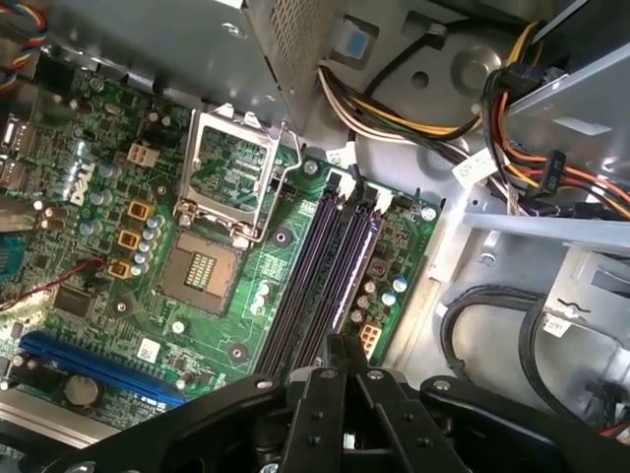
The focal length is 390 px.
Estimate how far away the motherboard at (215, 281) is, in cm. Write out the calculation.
True span ≈ 22.5 cm
Edge pixels: (20, 214), (388, 341)
Apparent span = √((388 − 20)² + (341 − 214)²) = 389 px
Distance = focal length × true span / apparent span = 390 × 22.5 / 389 = 22.6 cm
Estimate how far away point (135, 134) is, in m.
0.222
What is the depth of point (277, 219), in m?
0.224
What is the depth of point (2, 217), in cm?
21.0
